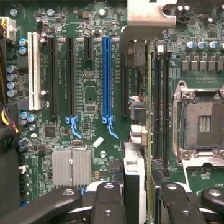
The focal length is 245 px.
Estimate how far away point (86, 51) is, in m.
0.272
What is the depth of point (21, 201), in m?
0.286
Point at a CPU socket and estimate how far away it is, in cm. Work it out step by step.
Location: (203, 121)
Edge pixels: (204, 88), (204, 164)
Span in pixels = 164 − 88 = 76 px
True span ≈ 8.8 cm
Distance = focal length × true span / span in pixels = 245 × 8.8 / 76 = 28.4 cm
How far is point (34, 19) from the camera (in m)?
0.277
